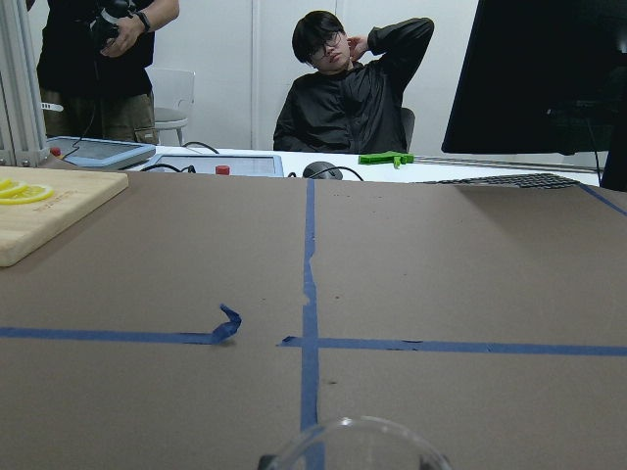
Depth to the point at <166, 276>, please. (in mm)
360 millimetres
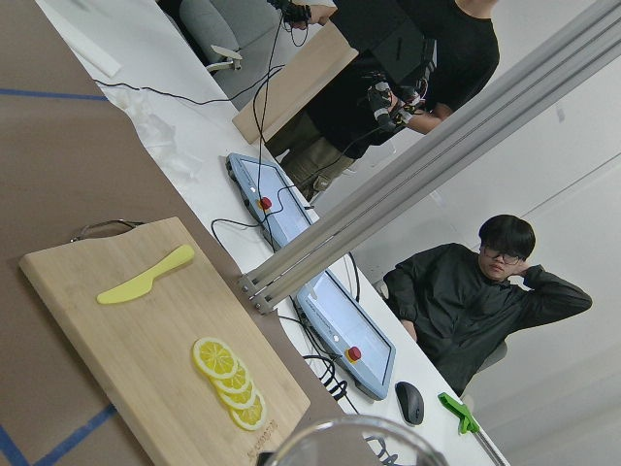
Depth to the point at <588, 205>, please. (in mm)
2219 millimetres
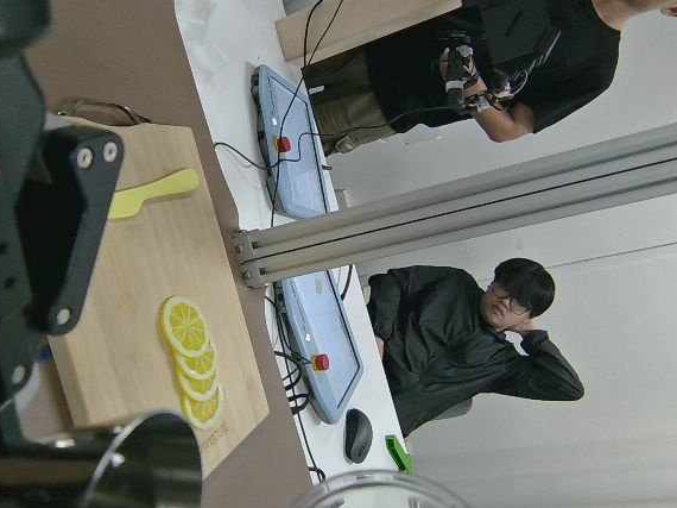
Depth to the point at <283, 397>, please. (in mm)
681 millimetres
